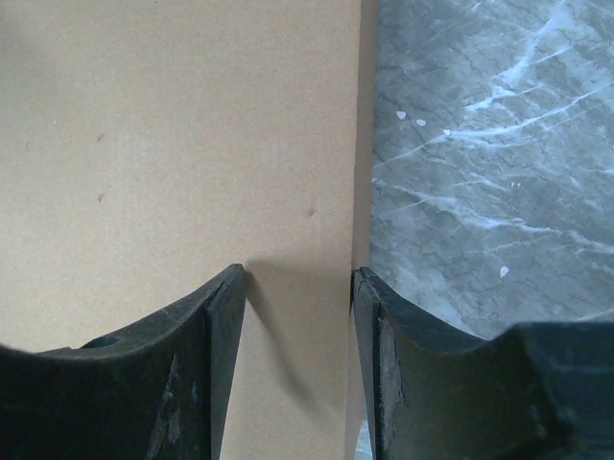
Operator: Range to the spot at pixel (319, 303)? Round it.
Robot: Measured from the camera, the spot at pixel (319, 303) is 14 centimetres away.
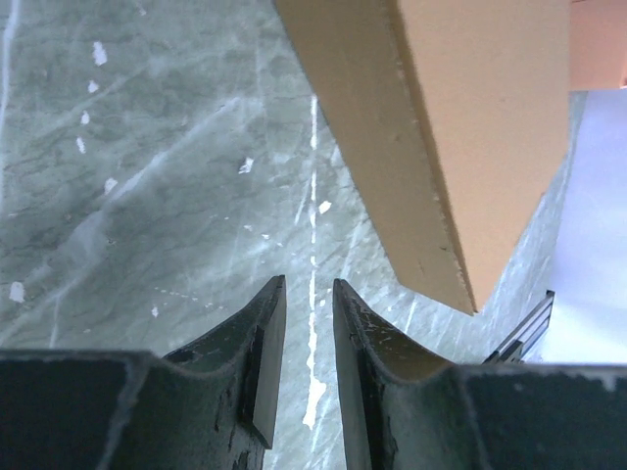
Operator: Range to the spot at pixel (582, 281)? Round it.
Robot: Measured from the camera, the spot at pixel (582, 281) is 69 centimetres away.
